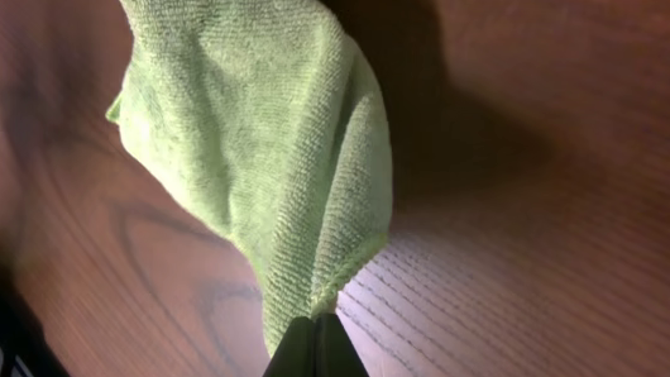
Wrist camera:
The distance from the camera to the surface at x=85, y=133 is 30.1 cm.
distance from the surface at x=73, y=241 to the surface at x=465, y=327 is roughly 30.1 cm
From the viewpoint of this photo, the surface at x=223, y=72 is 18.8 cm away.
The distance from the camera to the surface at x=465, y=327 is 18.3 cm.
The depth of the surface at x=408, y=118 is 18.9 cm.
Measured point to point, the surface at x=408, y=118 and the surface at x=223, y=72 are 8.8 cm apart.
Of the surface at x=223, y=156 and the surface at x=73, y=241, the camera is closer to the surface at x=223, y=156.
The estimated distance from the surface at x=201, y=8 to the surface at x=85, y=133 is 18.8 cm.
